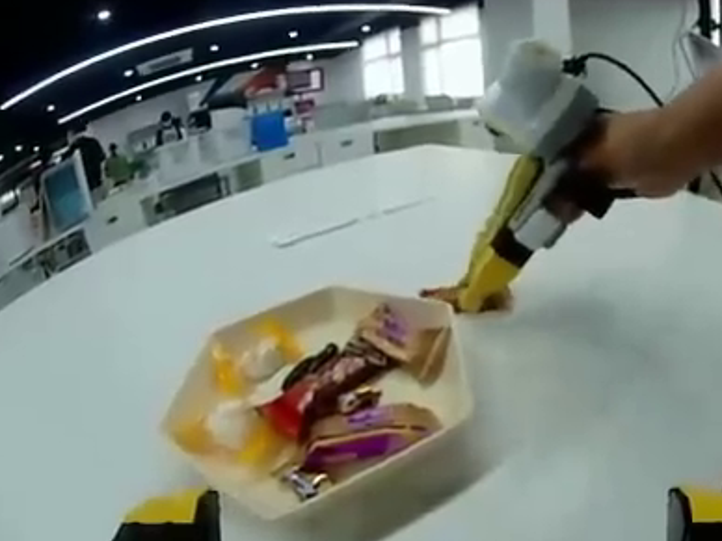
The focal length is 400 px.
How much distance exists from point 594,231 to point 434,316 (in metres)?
0.33

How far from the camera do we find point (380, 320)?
30.6 cm

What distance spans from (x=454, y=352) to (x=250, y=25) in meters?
6.37

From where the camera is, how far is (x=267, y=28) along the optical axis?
5.27 meters

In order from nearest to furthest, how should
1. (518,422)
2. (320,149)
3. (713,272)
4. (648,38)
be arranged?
(518,422) → (713,272) → (320,149) → (648,38)

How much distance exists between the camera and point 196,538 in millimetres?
73

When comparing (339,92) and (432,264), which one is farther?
(339,92)

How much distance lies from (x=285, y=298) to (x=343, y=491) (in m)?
0.28

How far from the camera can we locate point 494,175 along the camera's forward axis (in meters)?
0.82

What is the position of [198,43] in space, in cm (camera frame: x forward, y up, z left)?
(496.0, 352.9, 264.8)

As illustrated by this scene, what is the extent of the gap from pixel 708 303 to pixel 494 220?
0.24 m

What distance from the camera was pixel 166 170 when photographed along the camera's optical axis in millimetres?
2168

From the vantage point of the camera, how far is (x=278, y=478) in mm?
196

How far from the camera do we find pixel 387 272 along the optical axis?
0.44 m

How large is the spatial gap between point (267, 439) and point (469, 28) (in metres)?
5.95

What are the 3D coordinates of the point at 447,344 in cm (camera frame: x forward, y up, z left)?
(26.2, -5.1, -5.9)

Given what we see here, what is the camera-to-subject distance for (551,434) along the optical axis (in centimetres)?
19.9

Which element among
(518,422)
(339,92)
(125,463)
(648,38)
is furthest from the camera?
(339,92)

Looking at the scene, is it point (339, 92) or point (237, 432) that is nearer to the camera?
point (237, 432)

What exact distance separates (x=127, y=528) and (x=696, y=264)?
54.8 centimetres

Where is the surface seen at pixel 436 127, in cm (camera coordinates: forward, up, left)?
(311.0, 121.5, -58.3)

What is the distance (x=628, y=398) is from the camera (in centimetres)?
20.7

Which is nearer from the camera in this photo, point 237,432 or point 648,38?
point 237,432
